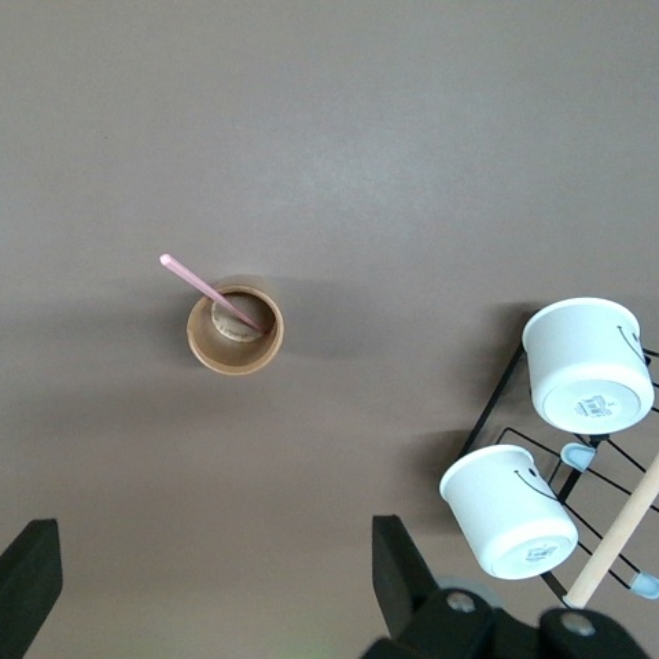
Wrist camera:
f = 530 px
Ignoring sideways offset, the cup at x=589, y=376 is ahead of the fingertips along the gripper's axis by 9.9 inches.
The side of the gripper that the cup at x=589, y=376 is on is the right.
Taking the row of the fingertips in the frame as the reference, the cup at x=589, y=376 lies above it.
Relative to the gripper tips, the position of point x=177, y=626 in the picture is lower.
